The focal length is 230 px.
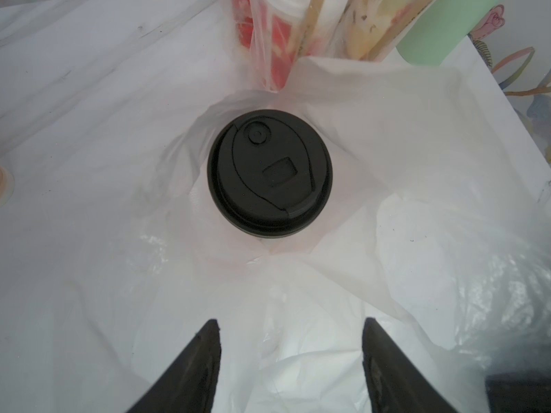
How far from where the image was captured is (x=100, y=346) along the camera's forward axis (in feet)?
0.919

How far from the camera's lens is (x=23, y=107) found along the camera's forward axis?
33.0 cm

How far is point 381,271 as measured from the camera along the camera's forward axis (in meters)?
0.325

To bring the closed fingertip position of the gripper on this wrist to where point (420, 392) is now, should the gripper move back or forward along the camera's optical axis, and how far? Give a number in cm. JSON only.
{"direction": "back", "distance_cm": 3.8}

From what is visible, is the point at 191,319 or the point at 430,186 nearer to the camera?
the point at 191,319

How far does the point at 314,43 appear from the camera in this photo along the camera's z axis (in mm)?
225

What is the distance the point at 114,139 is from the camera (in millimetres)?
331

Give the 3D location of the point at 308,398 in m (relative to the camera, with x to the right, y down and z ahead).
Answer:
(0.041, 0.220, 0.285)

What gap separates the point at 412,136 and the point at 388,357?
39.7cm

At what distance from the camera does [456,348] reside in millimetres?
311

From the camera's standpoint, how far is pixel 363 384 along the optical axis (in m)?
0.293

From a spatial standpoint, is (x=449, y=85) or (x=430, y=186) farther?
(x=449, y=85)

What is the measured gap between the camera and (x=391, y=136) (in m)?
0.373

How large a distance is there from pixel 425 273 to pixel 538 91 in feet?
1.431

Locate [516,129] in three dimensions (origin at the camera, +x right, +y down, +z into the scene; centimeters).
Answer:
(45.7, -13.6, 40.0)

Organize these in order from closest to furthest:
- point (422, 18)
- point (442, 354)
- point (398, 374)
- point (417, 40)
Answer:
1. point (398, 374)
2. point (442, 354)
3. point (422, 18)
4. point (417, 40)

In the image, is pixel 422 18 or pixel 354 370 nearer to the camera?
pixel 354 370

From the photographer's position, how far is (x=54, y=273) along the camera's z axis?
0.956 ft

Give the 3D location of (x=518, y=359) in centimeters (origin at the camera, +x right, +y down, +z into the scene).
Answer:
(35.4, 20.8, 31.5)

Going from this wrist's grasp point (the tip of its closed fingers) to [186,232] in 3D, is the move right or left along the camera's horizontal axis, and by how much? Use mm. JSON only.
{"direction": "left", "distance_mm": 122}

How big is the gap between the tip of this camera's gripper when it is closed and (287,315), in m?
0.223

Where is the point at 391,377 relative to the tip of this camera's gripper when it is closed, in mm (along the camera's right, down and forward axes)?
(27, -1, -28)

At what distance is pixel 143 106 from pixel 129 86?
0.121 feet

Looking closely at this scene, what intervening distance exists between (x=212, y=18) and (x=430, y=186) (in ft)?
1.462

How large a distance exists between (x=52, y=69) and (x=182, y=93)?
17.4cm

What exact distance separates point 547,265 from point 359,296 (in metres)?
0.336

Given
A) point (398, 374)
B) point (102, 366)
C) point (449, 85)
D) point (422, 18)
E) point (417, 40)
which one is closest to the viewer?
point (398, 374)
